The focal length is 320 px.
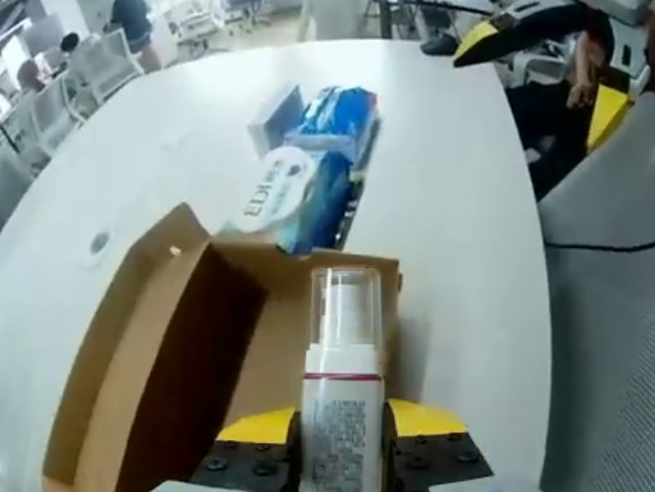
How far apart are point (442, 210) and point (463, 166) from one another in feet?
0.291

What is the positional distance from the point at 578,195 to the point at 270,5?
4.656 m

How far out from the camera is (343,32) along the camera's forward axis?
194.5cm

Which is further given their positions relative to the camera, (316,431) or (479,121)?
(479,121)

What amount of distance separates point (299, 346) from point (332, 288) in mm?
176

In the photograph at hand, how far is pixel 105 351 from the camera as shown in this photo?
0.909 ft

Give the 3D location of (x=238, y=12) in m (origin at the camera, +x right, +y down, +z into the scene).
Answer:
(-1.231, -3.249, 3.492)

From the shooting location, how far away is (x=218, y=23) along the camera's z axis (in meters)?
3.018

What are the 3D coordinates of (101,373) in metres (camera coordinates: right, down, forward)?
(-0.246, 0.133, 0.265)

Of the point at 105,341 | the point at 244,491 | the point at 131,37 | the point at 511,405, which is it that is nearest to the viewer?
the point at 244,491

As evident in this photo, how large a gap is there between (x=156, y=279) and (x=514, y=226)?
15.92 inches

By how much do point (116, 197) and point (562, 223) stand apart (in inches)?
26.05

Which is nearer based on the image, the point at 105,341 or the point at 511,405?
the point at 511,405

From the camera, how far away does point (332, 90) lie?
0.419 metres

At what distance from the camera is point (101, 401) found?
245mm

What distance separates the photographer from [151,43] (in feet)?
8.772

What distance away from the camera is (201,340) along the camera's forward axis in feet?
0.788

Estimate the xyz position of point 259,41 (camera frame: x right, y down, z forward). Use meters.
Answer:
(-0.750, -2.273, 3.009)

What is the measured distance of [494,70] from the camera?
21.70 inches

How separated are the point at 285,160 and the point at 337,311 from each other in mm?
244

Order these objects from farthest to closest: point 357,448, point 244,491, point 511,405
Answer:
point 511,405
point 357,448
point 244,491

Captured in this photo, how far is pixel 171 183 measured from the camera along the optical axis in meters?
0.458

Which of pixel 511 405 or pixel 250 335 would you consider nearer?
pixel 511 405
